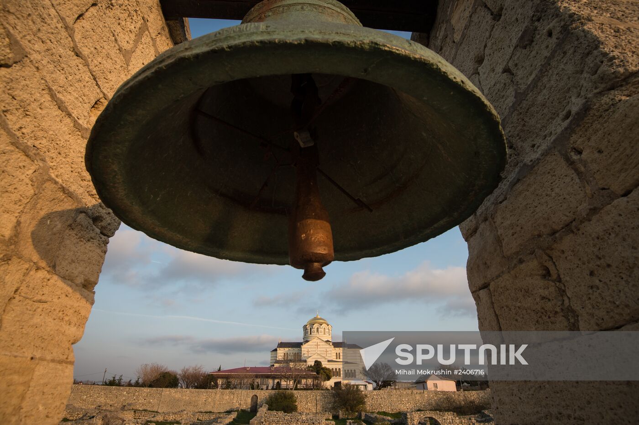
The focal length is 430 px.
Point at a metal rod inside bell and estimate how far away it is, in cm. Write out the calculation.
Pixel: (308, 220)
Edge pixels: (305, 148), (312, 281)
Apparent size = √((312 − 305)² + (281 − 148)²) = 133 px
Actual size ≈ 63.3 cm
Depth = focal length × actual size / apparent size = 430 × 63.3 / 133 = 204.7 cm
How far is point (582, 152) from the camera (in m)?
2.092
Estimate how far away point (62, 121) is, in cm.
250.7
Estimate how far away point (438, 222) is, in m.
2.253
